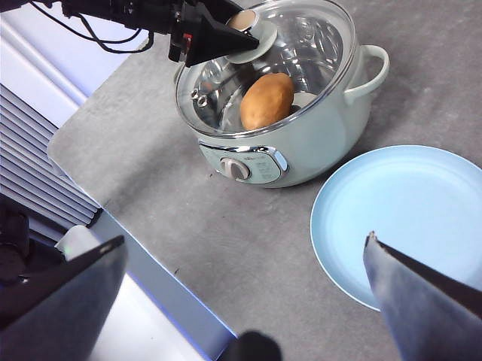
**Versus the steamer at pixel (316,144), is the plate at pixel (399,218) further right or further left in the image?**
right

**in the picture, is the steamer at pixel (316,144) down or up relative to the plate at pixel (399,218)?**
up

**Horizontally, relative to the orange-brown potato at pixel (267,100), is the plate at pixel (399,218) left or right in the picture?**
right

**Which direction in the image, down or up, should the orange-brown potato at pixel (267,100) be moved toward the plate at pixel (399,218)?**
down

